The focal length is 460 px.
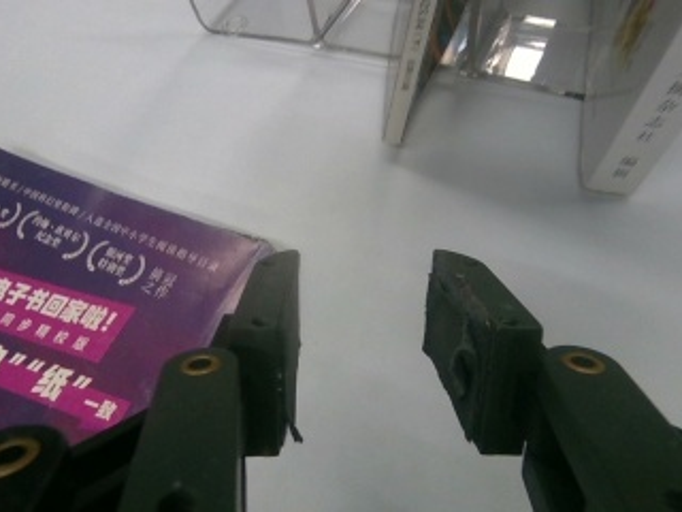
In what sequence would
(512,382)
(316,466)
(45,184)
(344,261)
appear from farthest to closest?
(45,184) > (344,261) > (316,466) > (512,382)

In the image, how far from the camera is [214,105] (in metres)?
0.236

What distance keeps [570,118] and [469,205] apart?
0.061 m

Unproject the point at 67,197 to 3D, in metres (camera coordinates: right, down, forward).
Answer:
(-0.121, -0.026, 0.198)

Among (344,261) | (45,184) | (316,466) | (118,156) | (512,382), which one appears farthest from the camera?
(118,156)

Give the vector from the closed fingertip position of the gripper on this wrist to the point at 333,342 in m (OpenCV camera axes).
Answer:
(-0.007, 0.024, 0.051)

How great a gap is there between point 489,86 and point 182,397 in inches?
7.90

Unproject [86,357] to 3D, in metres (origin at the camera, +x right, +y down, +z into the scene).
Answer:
(-0.090, 0.036, 0.160)

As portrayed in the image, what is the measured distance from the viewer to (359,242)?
182 millimetres

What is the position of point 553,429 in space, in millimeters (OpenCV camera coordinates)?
(30, 24, 66)

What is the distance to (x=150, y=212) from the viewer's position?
185mm

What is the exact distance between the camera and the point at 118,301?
16.8 cm

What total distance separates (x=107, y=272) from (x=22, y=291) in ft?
0.126

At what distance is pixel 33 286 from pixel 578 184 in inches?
8.56

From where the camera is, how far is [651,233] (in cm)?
16.6

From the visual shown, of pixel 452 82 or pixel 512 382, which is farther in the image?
pixel 452 82

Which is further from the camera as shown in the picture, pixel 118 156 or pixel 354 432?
pixel 118 156

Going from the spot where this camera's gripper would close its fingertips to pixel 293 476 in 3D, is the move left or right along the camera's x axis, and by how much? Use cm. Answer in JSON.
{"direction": "left", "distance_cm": 2.0}

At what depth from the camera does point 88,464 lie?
0.059m

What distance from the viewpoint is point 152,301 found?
16.5 centimetres

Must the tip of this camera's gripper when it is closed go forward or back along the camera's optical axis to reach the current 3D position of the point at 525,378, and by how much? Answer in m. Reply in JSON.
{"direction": "back", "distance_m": 0.040}

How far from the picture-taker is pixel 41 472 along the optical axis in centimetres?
5.1

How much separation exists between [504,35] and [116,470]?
0.241 metres

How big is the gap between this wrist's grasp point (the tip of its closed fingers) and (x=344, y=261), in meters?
0.067

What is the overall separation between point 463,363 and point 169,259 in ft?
0.415

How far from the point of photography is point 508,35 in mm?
227

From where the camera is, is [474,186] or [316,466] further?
[474,186]
